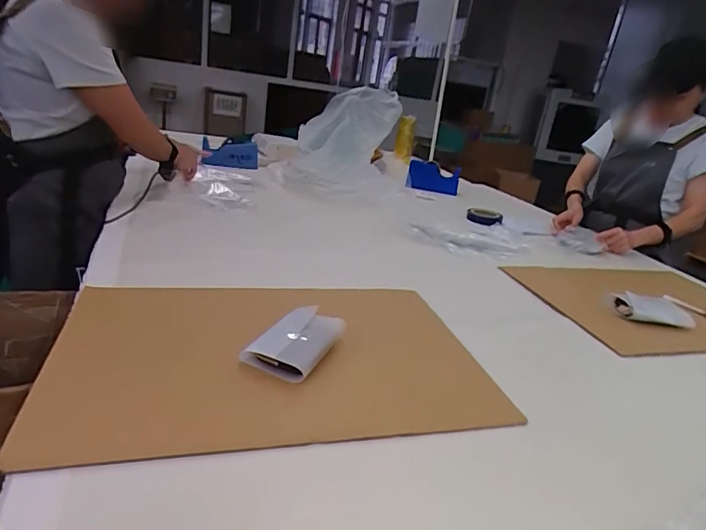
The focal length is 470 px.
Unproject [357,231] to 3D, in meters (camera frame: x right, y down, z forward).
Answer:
(0.012, -0.090, 1.256)

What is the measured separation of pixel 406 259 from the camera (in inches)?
43.73

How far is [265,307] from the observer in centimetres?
79.9

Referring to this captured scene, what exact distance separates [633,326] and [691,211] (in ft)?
2.33

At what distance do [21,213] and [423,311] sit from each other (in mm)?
840

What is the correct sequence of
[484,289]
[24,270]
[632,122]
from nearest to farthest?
[484,289]
[24,270]
[632,122]

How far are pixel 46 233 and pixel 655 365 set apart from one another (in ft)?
3.92

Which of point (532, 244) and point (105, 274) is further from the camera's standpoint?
point (532, 244)

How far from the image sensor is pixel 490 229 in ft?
4.49

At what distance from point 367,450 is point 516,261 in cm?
78.1

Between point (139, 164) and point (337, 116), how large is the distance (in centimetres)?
58.3

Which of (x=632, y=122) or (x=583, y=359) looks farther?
(x=632, y=122)

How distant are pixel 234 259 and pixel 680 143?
1.27 metres

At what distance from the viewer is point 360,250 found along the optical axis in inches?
45.36

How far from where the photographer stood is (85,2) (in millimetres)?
1686

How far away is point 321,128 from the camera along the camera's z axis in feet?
4.83

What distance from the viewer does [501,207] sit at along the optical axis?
144.6 centimetres

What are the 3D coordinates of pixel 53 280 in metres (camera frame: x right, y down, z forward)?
(-0.687, 0.035, 1.086)

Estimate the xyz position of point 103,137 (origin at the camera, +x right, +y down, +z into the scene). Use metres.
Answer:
(-0.528, -0.270, 1.002)

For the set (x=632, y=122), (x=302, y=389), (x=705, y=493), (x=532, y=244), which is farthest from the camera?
(x=632, y=122)

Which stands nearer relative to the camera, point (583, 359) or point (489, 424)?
point (489, 424)

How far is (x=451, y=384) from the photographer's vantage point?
0.62 meters

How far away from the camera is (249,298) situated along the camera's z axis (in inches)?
31.42
